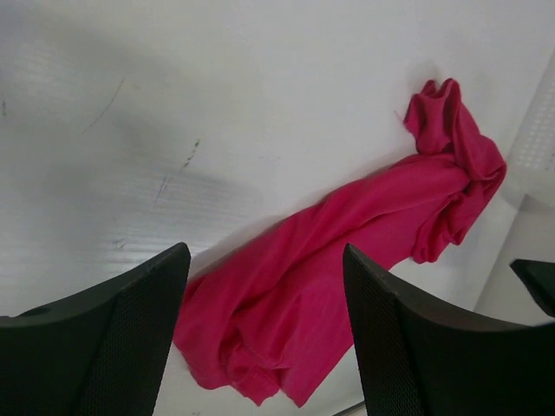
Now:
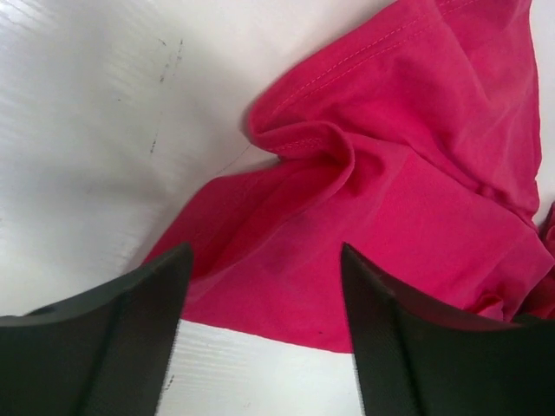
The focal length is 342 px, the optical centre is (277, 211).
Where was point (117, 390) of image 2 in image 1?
on the gripper
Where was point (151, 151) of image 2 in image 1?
[5, 113]
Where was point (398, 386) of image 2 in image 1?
on the gripper
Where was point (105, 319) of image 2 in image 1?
on the gripper
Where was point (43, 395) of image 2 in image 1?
on the gripper
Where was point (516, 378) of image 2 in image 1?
on the gripper
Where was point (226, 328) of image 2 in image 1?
hidden
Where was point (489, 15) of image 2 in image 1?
out of view
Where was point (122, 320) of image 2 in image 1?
on the gripper
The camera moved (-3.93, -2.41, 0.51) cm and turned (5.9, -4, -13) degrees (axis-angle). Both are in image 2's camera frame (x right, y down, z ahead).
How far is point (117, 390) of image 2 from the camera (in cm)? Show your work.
Match in image 1: it moves with the camera, so can't triangulate
Estimated depth ≈ 8.2 cm
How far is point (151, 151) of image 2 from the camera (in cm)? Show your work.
Match in image 1: (5, 113)
Lens distortion: small
Corrected for the turn = (5, 113) rotated by (-5.9, 4, 13) degrees = (72, 103)
Shift in x = 72 − 151 = -79 px
Pixels from centre = 72 − 277 = -205 px
Depth = (focal length × move right − pixels from centre × move ahead) / shift = (342 × (-3.93) − (-205) × 0.51) / (-79) = (-1344.06 − (-104.55)) / (-79) = -1239.51 / (-79) = 15.7 cm
